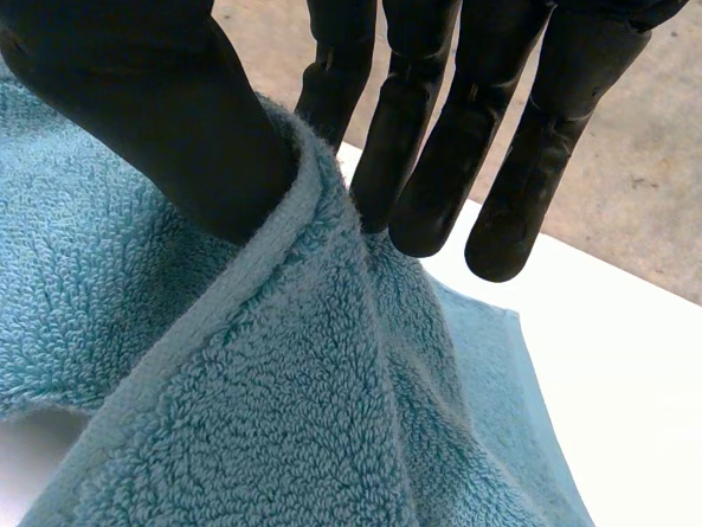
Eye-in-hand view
[request] So how far away from us is the spot at pixel (x=686, y=130) in this picture (mm)? Tell me briefly.
[reply] Around 537 mm.
[request] Guess how far the spot at pixel (x=656, y=291) is from the lens. [mm] Tell me briefly.
[reply] The camera is 576 mm from the spot at pixel (x=656, y=291).
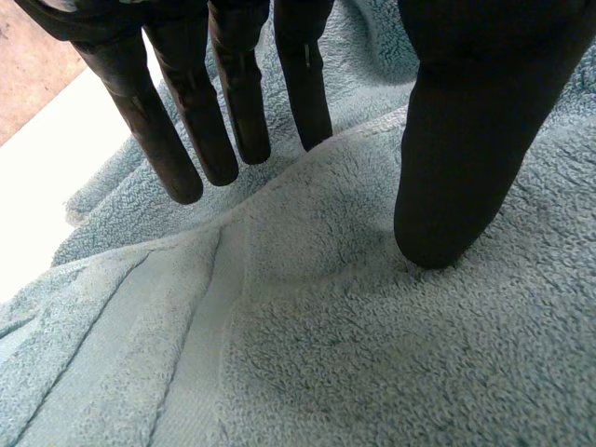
[request] So how far away from us is the spot at pixel (x=19, y=131) in this picture (mm)? Tell me briefly.
[reply] Around 564 mm.
[request] Guess how far the spot at pixel (x=69, y=131) is from the lens. [mm] Tell me briefly.
[reply] The camera is 495 mm from the spot at pixel (x=69, y=131).
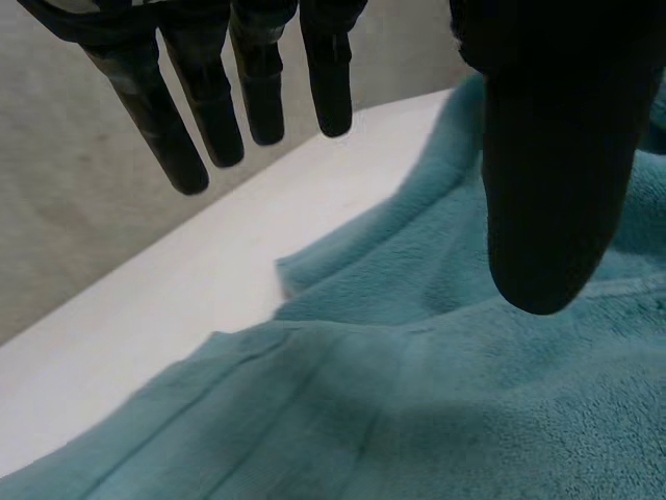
[request] So how far away from us is the spot at pixel (x=230, y=263) in this picture (mm)? Tell me briefly.
[reply] Around 485 mm.
[request] Guess how far the spot at pixel (x=27, y=127) is from the lens. [mm] Tell me briefly.
[reply] The camera is 517 mm from the spot at pixel (x=27, y=127).
